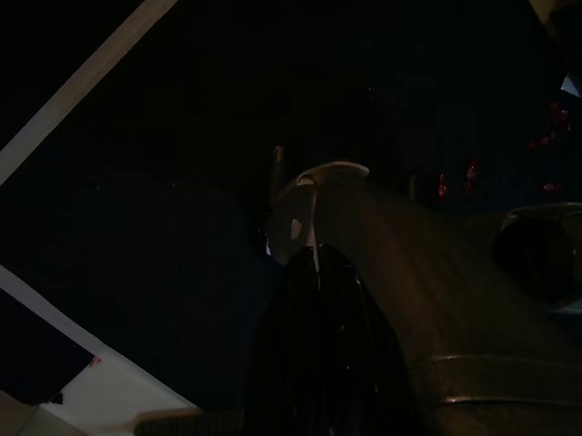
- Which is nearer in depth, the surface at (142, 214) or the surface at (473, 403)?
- the surface at (473, 403)
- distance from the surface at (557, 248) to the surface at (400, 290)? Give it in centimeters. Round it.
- 25 cm
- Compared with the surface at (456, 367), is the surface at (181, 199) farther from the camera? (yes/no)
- yes
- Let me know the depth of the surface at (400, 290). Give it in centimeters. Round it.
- 12 cm
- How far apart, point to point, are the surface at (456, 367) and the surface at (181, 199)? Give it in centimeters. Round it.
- 60 cm
